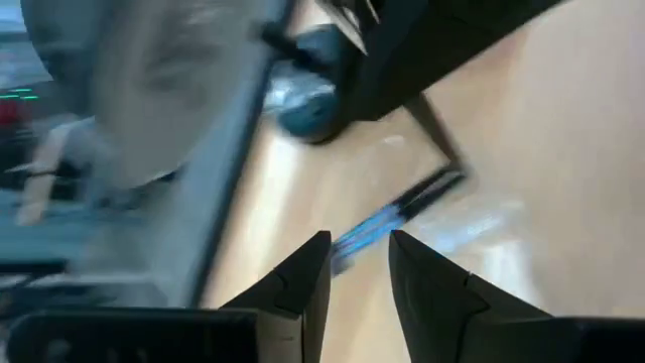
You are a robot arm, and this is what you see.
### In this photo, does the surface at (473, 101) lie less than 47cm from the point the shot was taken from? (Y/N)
Y.

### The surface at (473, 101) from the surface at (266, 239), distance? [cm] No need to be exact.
26cm.

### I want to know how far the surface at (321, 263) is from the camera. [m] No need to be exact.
0.08m.

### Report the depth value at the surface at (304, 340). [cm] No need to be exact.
6cm.

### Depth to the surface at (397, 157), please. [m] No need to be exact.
0.29m.

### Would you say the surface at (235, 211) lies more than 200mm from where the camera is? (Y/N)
Y.

